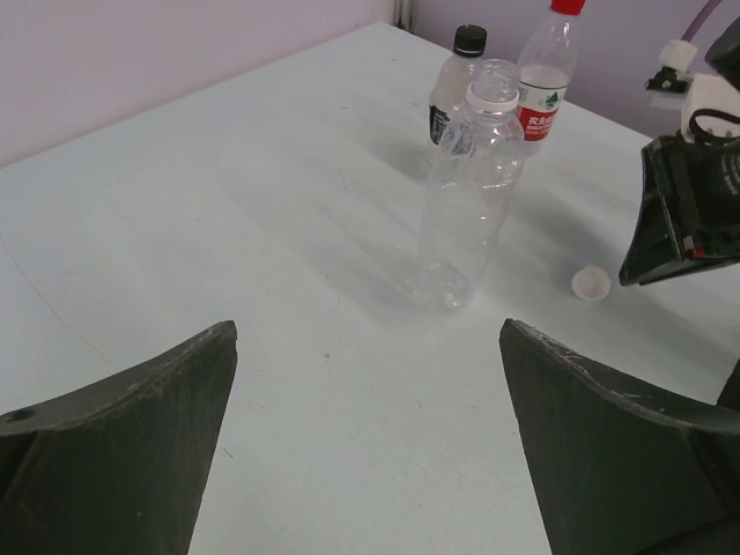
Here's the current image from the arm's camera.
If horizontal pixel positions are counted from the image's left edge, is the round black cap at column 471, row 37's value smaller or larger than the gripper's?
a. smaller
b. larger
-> b
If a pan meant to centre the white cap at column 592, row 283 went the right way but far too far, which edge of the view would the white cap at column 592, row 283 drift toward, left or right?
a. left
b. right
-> a
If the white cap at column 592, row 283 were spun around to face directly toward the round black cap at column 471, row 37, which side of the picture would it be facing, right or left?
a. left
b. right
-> a
